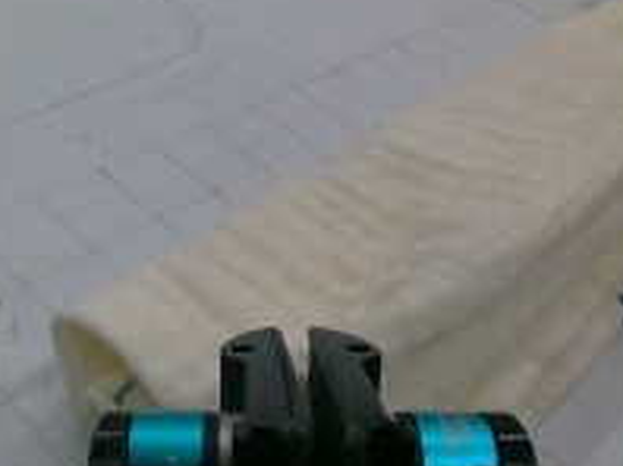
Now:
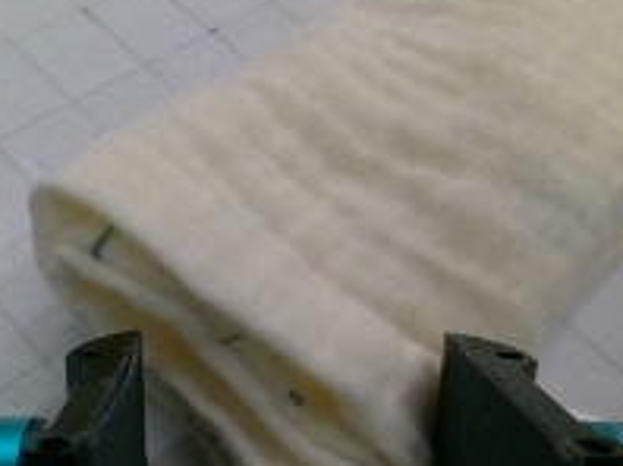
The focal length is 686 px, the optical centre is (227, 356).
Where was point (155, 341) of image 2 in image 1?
hidden
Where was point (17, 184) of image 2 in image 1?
[47, 321]
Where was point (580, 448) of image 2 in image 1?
on the gripper
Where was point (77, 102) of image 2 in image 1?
[99, 250]
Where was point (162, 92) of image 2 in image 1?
[172, 243]
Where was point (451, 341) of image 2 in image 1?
moved
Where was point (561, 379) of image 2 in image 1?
out of view
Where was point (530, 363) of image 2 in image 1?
on the gripper
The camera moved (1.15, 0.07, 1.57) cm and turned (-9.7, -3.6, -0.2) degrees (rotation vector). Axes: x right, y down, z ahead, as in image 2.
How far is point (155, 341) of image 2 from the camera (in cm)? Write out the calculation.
Same point in image 1: hidden, so can't triangulate
Estimated depth ≈ 9.4 cm
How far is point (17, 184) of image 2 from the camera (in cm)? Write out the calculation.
Same point in image 1: (47, 321)
Lens distortion: small
Corrected for the turn = (47, 321) rotated by (9.7, 3.6, 0.2) degrees = (89, 203)
Disparity in x = 89 - 17 = 72 px
Pixels from centre = 89 - 227 = -138 px
Depth = (focal length × move right - pixels from centre × move ahead) / disparity = (686 × 1.15 - (-138) × 1.57) / 72 = (788.9 - (-216.66)) / 72 = 1005.56 / 72 = 14.0 cm
